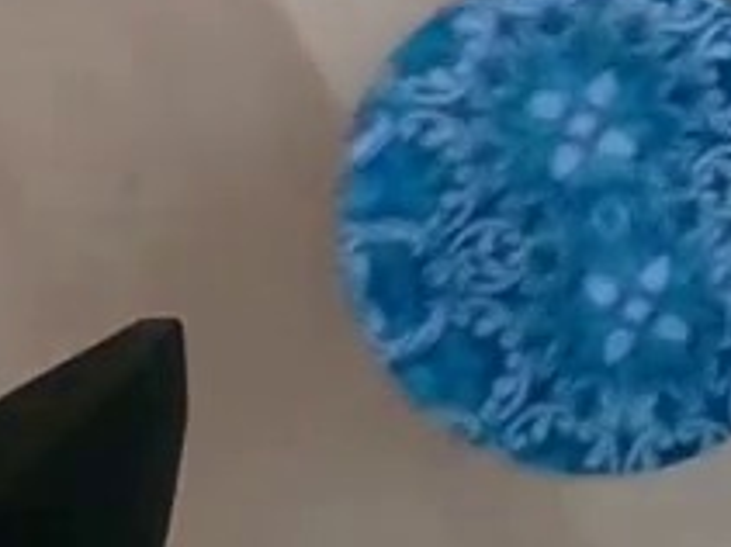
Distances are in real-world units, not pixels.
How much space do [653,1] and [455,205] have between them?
1.27 inches

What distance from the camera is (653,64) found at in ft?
0.409

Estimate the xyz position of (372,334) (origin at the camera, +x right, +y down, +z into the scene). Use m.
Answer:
(0.001, 0.007, 0.128)

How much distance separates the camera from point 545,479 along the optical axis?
0.168 meters

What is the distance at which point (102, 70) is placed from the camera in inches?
6.35

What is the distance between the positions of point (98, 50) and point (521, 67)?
67 millimetres

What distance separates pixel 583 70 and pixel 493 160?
14 mm

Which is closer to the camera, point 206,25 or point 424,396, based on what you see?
point 424,396

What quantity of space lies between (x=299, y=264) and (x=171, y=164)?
0.024 m

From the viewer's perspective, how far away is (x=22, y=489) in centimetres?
7.4

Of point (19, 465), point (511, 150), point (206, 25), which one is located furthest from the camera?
point (206, 25)

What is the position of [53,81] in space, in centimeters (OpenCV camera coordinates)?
(-4.5, -2.8, 16.1)

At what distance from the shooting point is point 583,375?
12.9 cm

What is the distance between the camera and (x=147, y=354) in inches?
3.82

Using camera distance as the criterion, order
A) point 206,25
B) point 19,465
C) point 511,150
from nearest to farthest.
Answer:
point 19,465 < point 511,150 < point 206,25

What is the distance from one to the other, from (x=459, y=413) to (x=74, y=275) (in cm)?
6.5

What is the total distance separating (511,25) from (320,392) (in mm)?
66

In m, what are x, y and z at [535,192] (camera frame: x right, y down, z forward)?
(0.019, -0.009, 0.126)

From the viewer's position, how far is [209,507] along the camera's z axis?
168 millimetres

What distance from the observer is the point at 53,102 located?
162 millimetres

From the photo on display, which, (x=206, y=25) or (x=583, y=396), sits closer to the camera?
(x=583, y=396)

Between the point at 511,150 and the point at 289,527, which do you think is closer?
the point at 511,150

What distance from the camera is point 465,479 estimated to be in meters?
0.168
